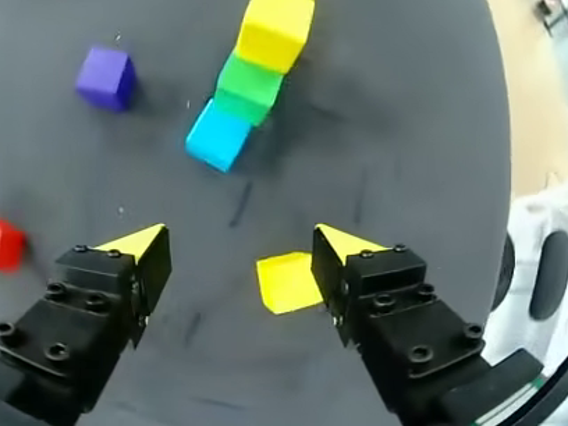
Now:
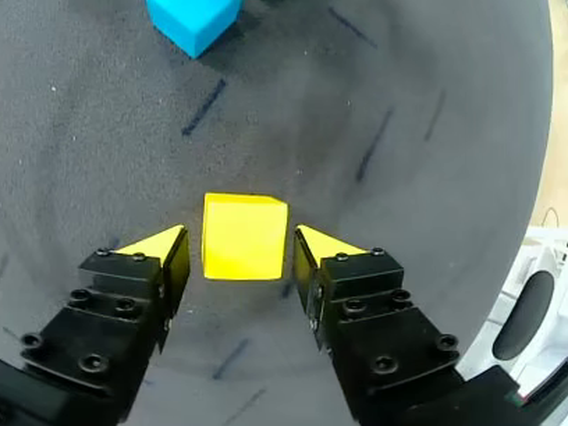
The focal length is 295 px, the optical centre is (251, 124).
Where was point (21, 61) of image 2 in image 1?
[85, 195]
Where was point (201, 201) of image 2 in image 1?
[253, 267]
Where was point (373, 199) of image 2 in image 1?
[372, 232]
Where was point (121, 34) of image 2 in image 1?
[165, 162]
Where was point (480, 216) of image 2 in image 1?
[463, 217]
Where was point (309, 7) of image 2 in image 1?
[295, 108]
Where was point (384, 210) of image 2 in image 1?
[383, 238]
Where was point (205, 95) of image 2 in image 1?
[240, 195]
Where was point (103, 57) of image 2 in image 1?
[157, 183]
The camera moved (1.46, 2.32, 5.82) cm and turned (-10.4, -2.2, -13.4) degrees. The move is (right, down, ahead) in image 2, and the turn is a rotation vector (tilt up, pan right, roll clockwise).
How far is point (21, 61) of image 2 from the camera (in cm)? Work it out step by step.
In image 1: (85, 195)
Lens distortion: too large to triangulate
Depth ≈ 11.9 cm
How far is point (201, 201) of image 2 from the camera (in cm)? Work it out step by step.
In image 1: (253, 267)
Lens distortion: too large to triangulate
Depth ≈ 12.8 cm
